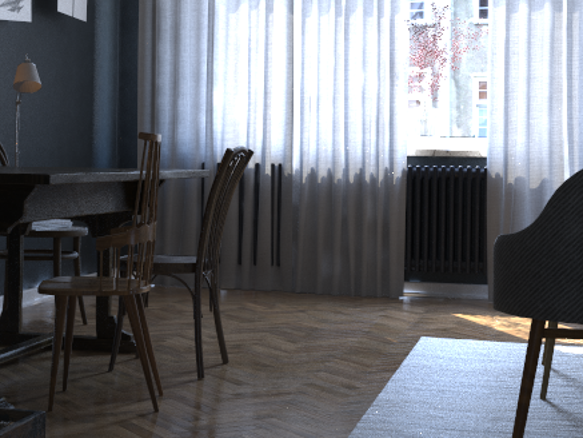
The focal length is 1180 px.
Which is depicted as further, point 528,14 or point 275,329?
point 528,14

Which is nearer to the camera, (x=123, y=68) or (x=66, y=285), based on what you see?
(x=66, y=285)

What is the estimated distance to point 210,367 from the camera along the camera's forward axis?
439 cm

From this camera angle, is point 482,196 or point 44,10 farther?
point 482,196

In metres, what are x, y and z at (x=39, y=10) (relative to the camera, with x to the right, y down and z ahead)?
(-1.32, -1.09, 6.06)

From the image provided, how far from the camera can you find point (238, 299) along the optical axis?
648 cm

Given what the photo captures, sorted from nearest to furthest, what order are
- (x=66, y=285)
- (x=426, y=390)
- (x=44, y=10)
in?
1. (x=66, y=285)
2. (x=426, y=390)
3. (x=44, y=10)

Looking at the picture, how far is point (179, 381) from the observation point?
162 inches

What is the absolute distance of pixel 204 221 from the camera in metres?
4.18

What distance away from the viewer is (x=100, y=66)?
6947 mm

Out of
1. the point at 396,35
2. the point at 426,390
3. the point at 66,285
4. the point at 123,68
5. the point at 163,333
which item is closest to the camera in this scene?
the point at 66,285

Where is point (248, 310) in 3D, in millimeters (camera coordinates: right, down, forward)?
(-220, 462, 6048)

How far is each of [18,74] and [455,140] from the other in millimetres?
3112

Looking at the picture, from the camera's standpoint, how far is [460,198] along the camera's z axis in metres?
6.69

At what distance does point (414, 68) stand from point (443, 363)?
2839mm

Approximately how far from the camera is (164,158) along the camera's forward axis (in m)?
7.05

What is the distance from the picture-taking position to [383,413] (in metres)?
3.70

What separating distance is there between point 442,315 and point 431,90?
1.44 m

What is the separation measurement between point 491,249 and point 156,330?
86.9 inches

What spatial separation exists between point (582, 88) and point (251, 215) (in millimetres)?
1954

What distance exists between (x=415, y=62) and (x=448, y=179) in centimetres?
69

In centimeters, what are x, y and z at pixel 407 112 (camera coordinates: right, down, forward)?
(65, -60, 673)

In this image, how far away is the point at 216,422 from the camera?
138 inches
